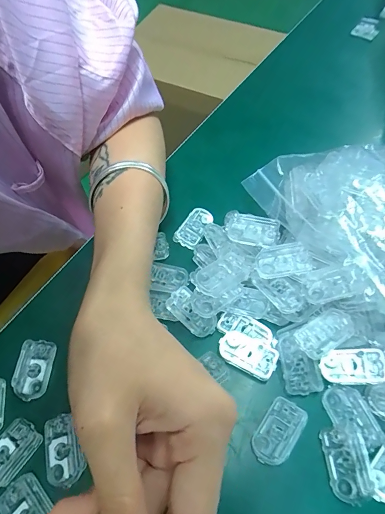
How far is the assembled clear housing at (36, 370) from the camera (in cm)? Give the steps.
Opposite edges: (41, 340), (24, 401)
True size ≈ 4.2 cm
Size in the image = sqrt((41 - 24)^2 + (401 - 340)^2) = 63 px
Focal length ≈ 350 px
Distance from the camera = focal length * true size / size in the image = 350 * 4.2 / 63 = 23.3 cm
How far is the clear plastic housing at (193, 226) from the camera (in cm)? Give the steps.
Opposite edges: (208, 210), (181, 245)
True size ≈ 3.6 cm
Size in the image = sqrt((208 - 181)^2 + (245 - 210)^2) = 44 px
Distance from the camera = focal length * true size / size in the image = 350 * 3.6 / 44 = 28.6 cm
